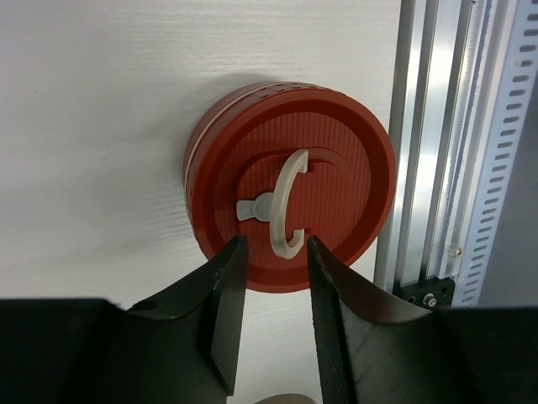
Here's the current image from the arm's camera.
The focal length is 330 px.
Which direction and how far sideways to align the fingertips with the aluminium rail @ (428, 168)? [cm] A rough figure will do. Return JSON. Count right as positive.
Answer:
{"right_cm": 13}
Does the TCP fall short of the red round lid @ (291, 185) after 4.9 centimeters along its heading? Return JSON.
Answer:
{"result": false}
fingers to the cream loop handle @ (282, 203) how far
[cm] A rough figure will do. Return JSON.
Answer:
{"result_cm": 2}
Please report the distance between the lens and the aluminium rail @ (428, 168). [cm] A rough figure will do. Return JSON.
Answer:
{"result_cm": 27}
